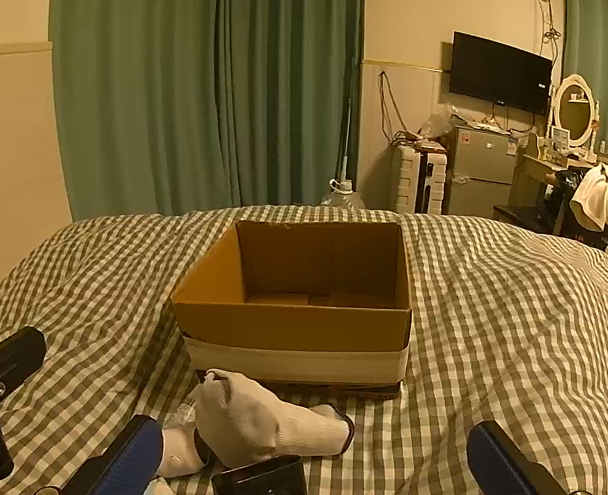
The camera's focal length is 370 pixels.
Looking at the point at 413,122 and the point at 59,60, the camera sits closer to the point at 59,60.
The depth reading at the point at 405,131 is 2.16 m.
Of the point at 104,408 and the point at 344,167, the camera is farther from the point at 344,167.
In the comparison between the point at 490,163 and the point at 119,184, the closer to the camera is the point at 119,184.
